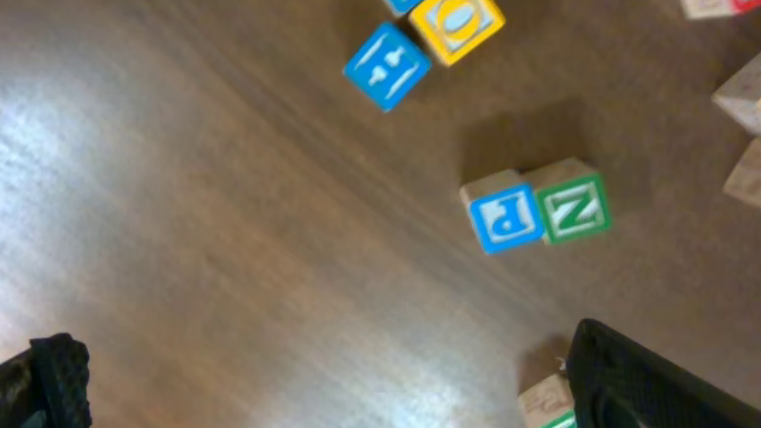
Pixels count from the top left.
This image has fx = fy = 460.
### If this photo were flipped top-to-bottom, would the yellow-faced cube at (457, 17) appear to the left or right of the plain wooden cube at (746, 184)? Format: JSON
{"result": "left"}

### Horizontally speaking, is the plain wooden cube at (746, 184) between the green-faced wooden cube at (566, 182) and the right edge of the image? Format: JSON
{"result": "yes"}

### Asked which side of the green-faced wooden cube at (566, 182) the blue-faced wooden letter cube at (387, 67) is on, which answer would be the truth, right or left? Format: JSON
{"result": "left"}

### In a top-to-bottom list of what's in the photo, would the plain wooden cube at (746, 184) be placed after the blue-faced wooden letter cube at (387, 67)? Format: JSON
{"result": "yes"}

